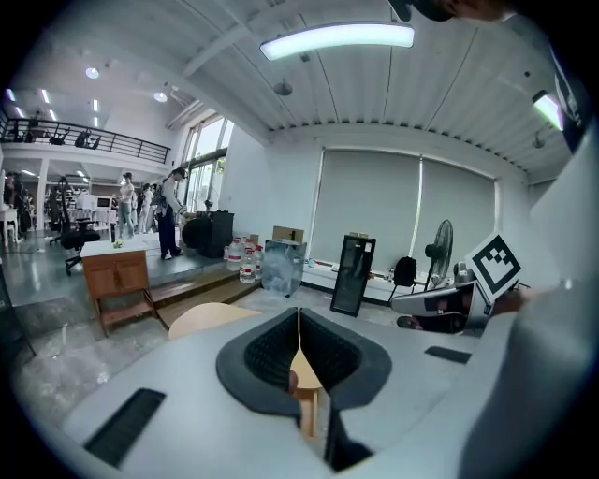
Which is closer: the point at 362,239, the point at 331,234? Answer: point at 362,239
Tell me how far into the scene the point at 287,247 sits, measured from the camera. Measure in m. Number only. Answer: 2.02
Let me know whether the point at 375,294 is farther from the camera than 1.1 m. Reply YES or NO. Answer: YES
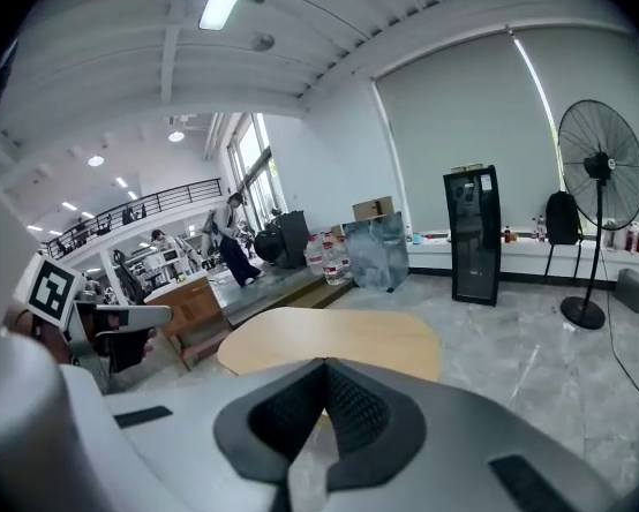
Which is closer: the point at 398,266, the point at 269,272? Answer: point at 398,266
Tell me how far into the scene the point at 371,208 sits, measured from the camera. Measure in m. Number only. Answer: 2.19
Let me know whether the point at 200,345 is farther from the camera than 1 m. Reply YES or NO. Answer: YES
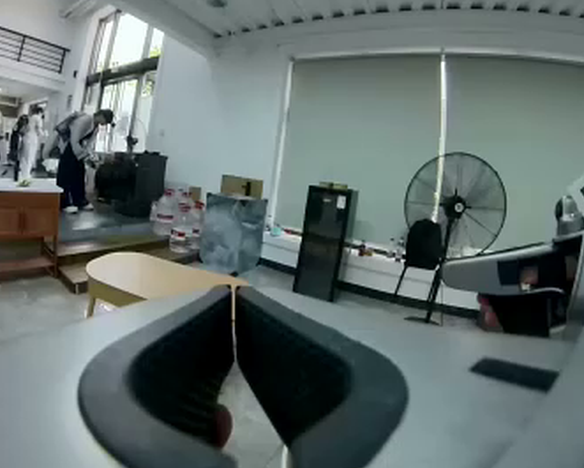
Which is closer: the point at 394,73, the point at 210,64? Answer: point at 394,73
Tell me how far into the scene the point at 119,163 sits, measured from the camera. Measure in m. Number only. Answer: 2.93
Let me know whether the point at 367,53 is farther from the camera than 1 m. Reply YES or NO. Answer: YES
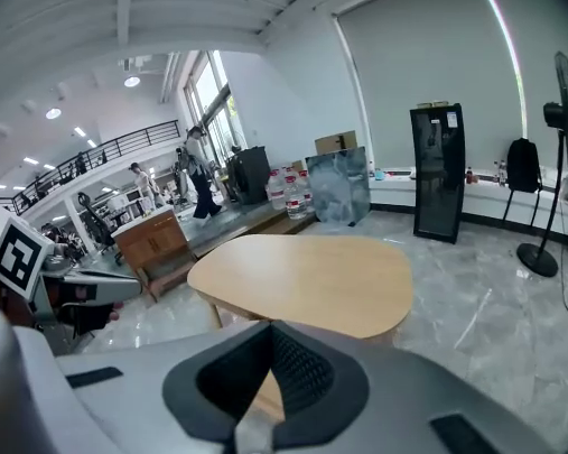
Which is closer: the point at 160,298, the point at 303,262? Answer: point at 303,262
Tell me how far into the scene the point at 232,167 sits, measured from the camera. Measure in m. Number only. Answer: 2.66
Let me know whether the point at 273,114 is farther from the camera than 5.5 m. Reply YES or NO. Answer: NO
